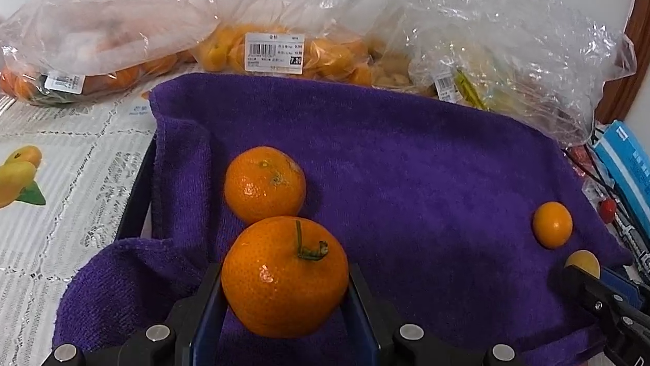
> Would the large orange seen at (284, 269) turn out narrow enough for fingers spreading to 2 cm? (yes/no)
no
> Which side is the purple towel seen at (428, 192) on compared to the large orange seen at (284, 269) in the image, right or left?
right
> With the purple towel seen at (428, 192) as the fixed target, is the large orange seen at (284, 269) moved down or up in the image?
up
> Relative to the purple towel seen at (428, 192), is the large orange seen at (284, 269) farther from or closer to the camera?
closer
